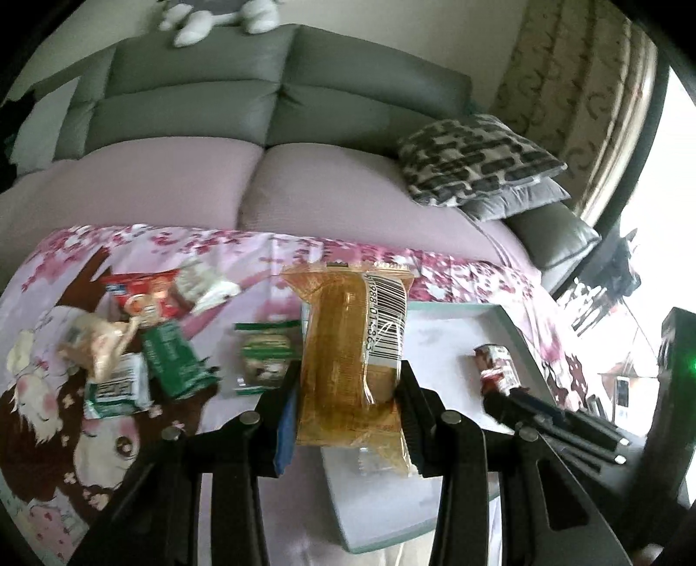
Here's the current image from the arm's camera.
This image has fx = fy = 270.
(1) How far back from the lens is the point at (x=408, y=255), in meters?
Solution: Approx. 0.427 m
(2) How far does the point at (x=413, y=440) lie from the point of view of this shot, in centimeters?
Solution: Approx. 7.8 cm
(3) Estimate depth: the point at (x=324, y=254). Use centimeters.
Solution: Approx. 37.0 cm
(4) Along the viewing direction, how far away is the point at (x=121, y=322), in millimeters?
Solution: Approx. 167 mm
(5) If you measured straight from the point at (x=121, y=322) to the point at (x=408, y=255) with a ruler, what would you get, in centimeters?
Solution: Approx. 40.2 cm
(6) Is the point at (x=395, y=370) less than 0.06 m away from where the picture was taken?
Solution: No
